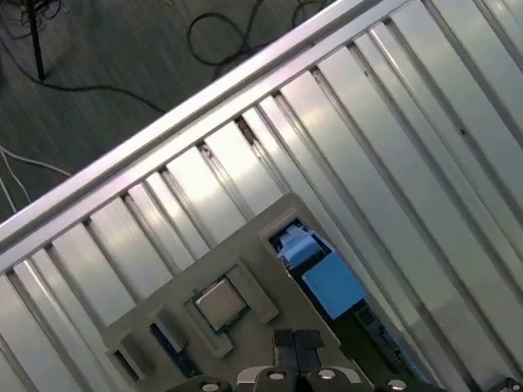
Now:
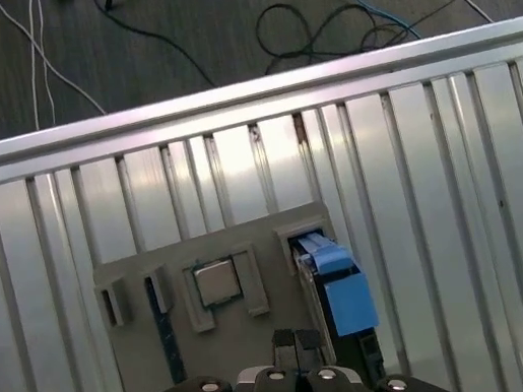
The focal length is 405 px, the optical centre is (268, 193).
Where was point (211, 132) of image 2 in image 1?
[164, 164]
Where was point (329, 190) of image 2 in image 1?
[295, 178]
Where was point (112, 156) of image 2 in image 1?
[79, 222]
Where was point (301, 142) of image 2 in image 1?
[252, 143]
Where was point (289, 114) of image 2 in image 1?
[232, 120]
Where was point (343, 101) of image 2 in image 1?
[278, 89]
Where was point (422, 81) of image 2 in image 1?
[346, 43]
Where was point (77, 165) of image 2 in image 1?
[49, 242]
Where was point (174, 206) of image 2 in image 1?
[155, 248]
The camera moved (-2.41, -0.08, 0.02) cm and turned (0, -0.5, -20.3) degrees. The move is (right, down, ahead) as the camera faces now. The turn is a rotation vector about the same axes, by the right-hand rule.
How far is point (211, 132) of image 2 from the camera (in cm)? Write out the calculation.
Same point in image 1: (164, 164)
Lens distortion: small
Corrected for the turn = (164, 164) rotated by (0, 0.5, 20.3) degrees = (184, 130)
Parallax in x = 184 - 211 = -27 px
Pixels from centre = 184 - 268 = -84 px
Depth = (focal length · move right - pixels from centre · move ahead) / parallax = (405 · (-2.41) - (-84) · 0.02) / (-27) = (-976.05 - (-1.68)) / (-27) = -974.37 / (-27) = 36.1 cm
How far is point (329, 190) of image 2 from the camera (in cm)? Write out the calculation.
Same point in image 1: (295, 178)
Lens distortion: small
Corrected for the turn = (295, 178) rotated by (0, 0.5, 20.3) degrees = (302, 189)
Parallax in x = 302 - 329 = -27 px
Pixels from centre = 302 - 268 = 34 px
Depth = (focal length · move right - pixels from centre · move ahead) / parallax = (405 · (-2.41) - 34 · 0.02) / (-27) = (-976.05 - 0.68) / (-27) = -976.73 / (-27) = 36.2 cm
